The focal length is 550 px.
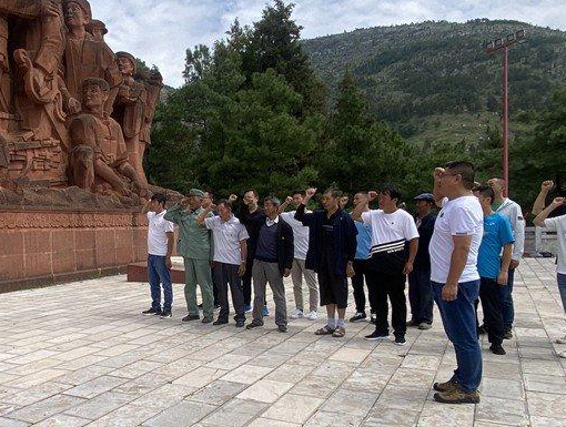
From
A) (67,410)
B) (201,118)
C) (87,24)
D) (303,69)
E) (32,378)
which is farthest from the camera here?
(303,69)

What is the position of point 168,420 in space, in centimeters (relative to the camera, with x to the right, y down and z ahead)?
(-74, 133, 355)

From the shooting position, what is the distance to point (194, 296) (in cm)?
720

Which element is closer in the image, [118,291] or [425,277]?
[425,277]

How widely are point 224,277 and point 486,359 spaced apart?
10.4ft

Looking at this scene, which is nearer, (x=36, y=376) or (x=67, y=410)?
(x=67, y=410)

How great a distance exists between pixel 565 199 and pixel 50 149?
495 inches

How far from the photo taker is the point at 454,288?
3.80 metres

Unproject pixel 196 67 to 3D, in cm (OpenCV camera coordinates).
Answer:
(-491, -835, 3058)

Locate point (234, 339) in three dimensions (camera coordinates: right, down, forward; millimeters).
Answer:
(-534, 1377, 6019)

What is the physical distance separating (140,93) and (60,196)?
763 cm

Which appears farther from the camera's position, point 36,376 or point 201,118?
point 201,118

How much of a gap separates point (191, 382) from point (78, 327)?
2.86 metres

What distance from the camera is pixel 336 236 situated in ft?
20.3

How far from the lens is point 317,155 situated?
2538cm

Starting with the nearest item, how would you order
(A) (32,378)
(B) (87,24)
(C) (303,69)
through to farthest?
(A) (32,378) < (B) (87,24) < (C) (303,69)

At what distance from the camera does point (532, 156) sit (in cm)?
2661

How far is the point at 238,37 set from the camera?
33.7 metres

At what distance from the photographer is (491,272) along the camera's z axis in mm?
5478

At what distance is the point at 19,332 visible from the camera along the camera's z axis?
639 centimetres

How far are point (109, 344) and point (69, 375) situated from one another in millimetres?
1154

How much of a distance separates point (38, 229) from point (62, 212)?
2.95 feet

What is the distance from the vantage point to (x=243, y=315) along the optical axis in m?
6.80
